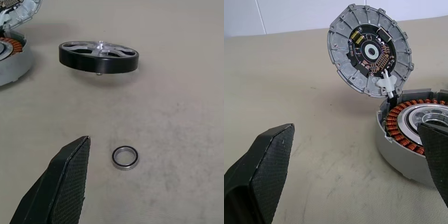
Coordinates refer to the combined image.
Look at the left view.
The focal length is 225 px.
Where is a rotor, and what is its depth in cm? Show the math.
Location: (99, 56)
Edge pixels: (59, 57), (138, 57)
Size in the image = 138 - 59 = 79 px
Physical size ≈ 7.5 cm
Distance = focal length * physical size / size in the image = 225 * 7.5 / 79 = 21.4 cm
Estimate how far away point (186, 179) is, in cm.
14.3
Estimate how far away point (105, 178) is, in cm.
14.4
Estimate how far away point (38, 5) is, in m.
0.264
